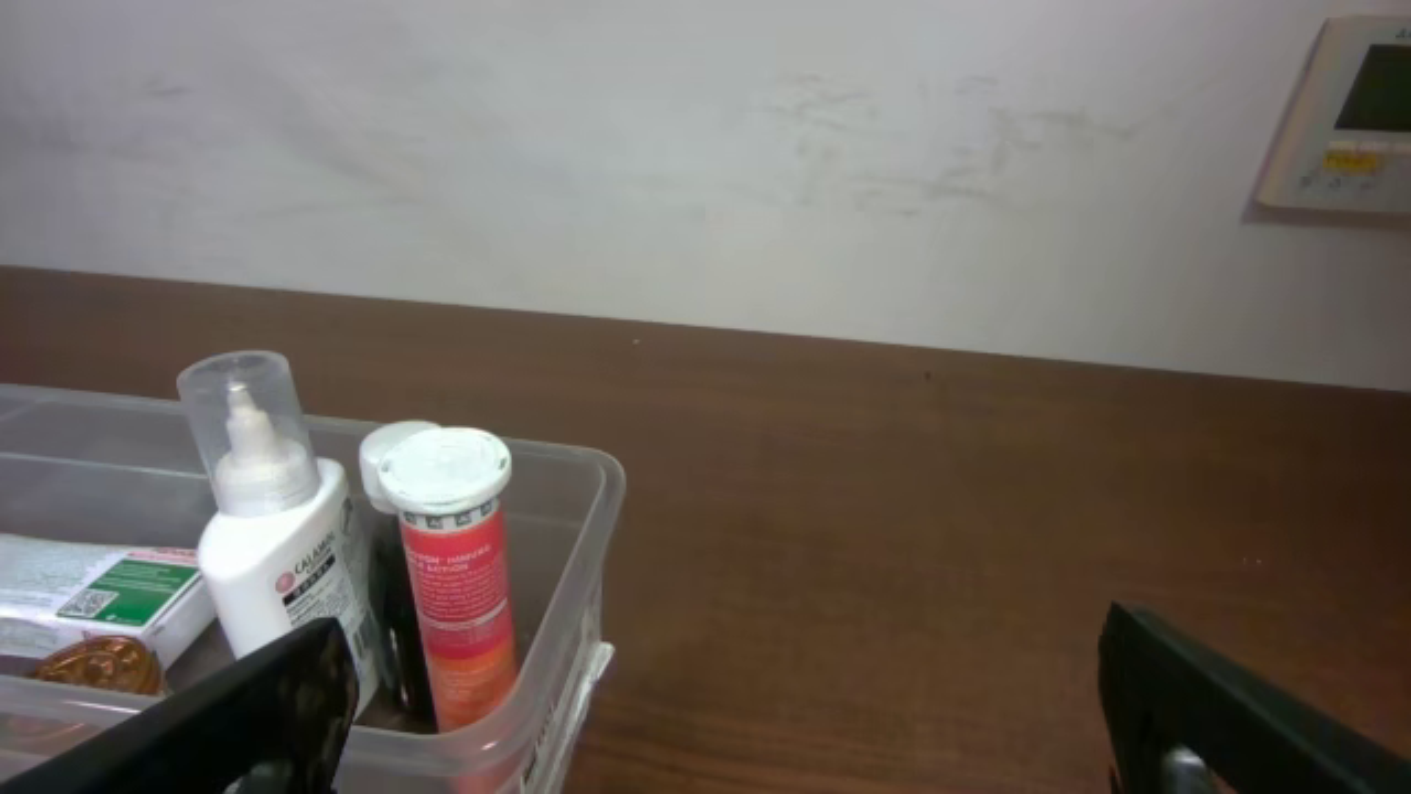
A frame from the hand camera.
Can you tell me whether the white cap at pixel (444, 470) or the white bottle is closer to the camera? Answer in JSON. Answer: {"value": "white cap"}
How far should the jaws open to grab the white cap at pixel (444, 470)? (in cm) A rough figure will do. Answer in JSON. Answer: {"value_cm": 3}
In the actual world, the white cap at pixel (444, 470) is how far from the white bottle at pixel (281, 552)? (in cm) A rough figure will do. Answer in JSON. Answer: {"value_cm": 8}
